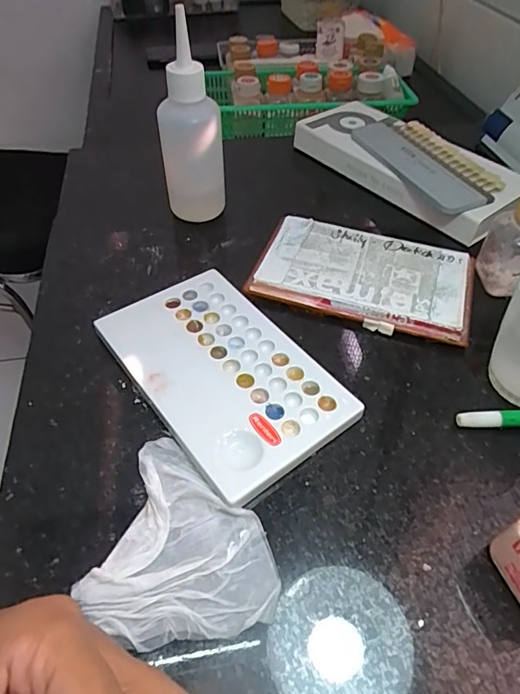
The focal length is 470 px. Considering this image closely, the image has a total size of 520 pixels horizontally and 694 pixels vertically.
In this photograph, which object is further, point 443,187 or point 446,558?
point 443,187

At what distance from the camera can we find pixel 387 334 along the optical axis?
0.313 m

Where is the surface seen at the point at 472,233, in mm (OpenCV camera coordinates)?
(169, -90, 374)

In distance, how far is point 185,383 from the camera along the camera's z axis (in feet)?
0.907

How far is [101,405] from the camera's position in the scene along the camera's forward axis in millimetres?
275

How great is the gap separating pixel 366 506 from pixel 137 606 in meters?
0.116

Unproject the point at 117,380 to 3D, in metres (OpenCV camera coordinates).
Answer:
(-0.087, 0.021, 0.287)

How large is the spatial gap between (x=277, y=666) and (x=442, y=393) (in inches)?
6.75

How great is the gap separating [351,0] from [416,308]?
819 mm

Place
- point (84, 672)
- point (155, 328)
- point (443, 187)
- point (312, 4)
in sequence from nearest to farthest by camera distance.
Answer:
point (84, 672) < point (155, 328) < point (443, 187) < point (312, 4)

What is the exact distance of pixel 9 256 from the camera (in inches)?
36.24

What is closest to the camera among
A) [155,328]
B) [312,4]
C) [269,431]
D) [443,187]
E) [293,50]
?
[269,431]

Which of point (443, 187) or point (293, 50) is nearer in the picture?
point (443, 187)

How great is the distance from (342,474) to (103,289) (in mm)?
212

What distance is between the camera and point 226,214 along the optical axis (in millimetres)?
403

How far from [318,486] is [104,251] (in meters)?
0.247

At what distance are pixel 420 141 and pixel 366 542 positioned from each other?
35.6 centimetres

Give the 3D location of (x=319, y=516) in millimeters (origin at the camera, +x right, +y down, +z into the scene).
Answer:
(29, 84, 233)

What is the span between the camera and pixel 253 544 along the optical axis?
22.4cm

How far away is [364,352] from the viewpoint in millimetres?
306

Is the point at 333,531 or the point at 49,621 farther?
the point at 333,531

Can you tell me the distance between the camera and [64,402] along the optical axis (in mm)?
277

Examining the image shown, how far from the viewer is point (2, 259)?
91.9 cm
